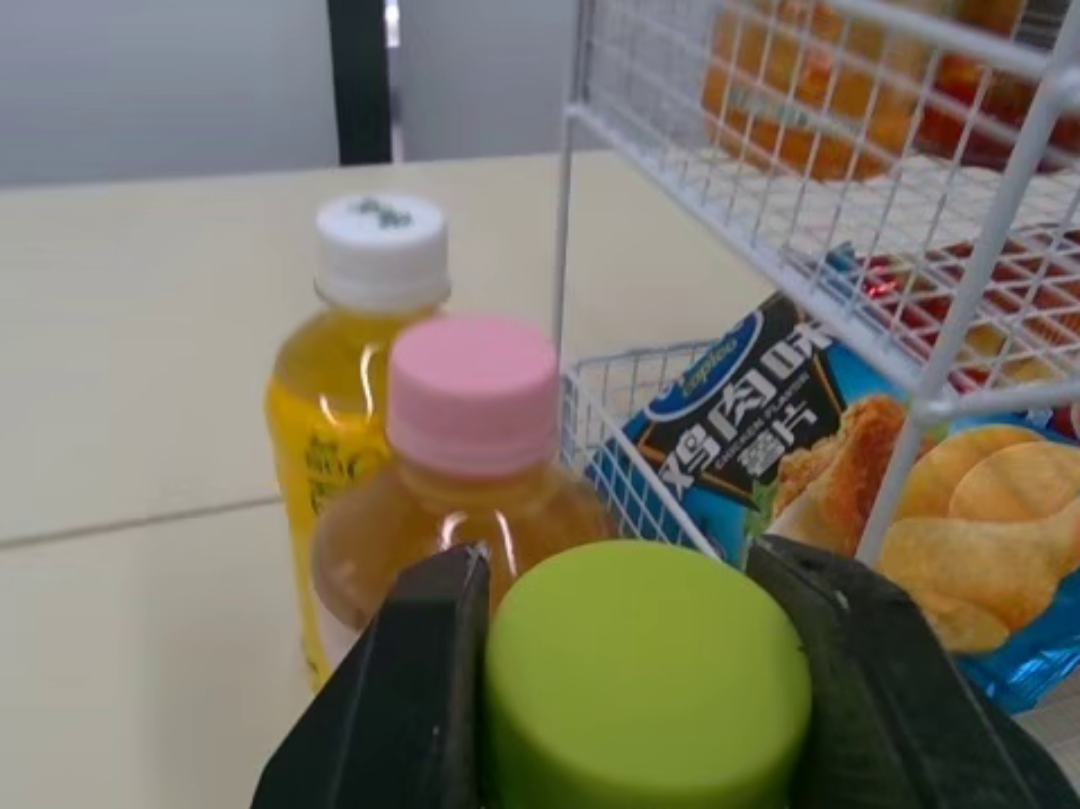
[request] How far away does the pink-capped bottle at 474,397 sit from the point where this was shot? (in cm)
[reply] 14
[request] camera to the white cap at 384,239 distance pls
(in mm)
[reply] 189
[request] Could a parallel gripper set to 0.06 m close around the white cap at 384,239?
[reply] Yes
